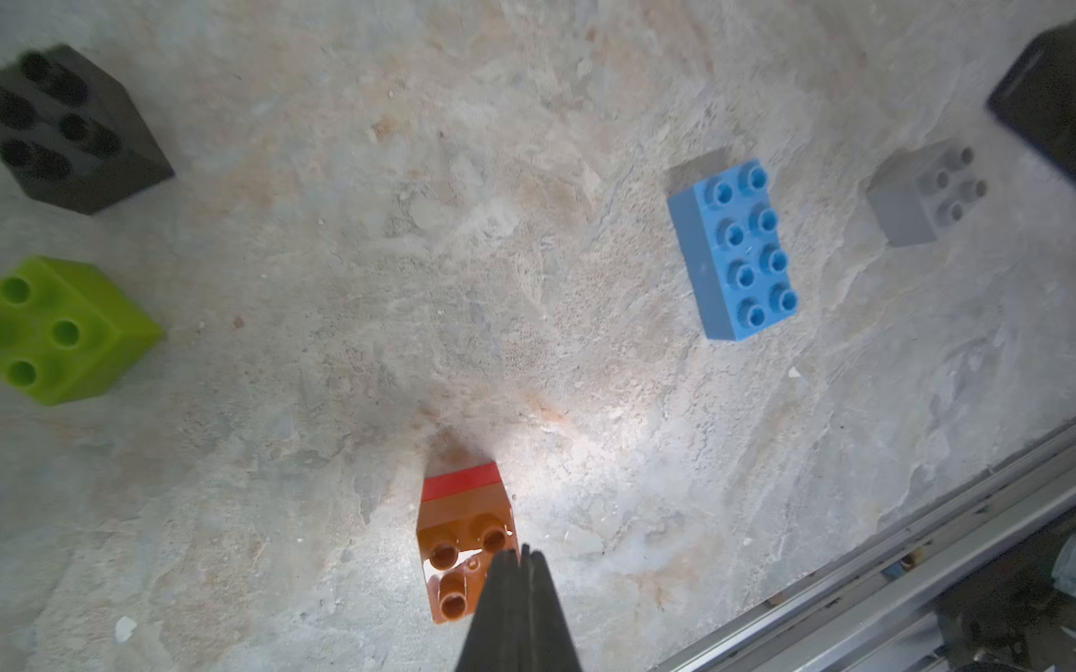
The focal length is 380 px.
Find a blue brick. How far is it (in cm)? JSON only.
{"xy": [726, 220], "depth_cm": 14.8}
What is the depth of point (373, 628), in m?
0.15
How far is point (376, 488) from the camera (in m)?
0.15
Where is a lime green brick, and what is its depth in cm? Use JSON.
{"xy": [76, 332], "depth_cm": 11.1}
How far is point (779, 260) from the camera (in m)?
0.15
